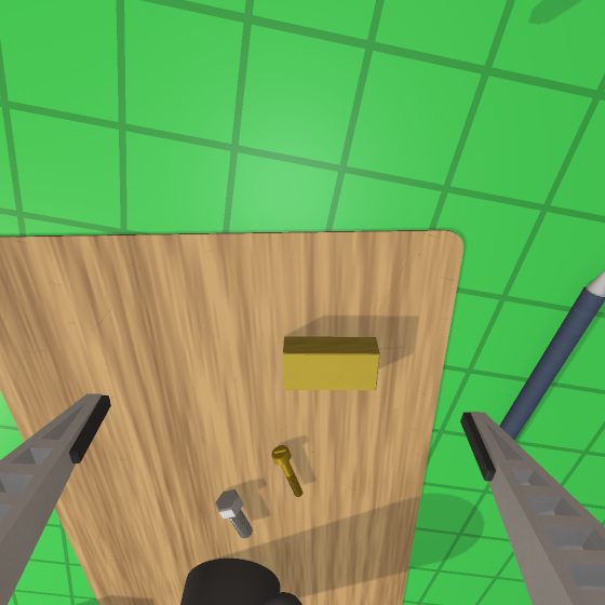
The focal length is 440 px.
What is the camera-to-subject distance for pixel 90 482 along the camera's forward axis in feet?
0.977

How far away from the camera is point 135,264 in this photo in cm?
21.8

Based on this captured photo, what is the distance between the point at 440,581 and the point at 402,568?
3.9 cm

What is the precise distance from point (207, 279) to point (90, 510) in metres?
0.212

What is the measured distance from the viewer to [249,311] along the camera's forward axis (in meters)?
0.231

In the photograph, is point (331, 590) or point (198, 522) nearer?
point (198, 522)

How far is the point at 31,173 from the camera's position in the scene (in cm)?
19.8

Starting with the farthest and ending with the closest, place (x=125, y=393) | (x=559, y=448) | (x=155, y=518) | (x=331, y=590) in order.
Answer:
(x=331, y=590), (x=155, y=518), (x=559, y=448), (x=125, y=393)

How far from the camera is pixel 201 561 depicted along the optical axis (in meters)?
0.342

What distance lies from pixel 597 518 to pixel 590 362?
5.80 inches

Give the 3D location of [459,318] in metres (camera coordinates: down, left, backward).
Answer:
(0.008, -0.084, -0.233)

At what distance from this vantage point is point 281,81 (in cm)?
17.9

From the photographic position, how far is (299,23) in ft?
0.554

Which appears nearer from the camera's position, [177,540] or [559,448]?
[559,448]

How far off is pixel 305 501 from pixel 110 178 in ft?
0.790

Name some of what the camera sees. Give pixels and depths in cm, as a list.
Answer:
- block [331, 363]: 22.7 cm
- bolt [232, 510]: 28.7 cm
- marker [555, 355]: 23.3 cm

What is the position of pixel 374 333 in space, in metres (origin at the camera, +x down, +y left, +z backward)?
(0.017, -0.039, -0.237)

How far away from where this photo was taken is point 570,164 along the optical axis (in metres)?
0.194
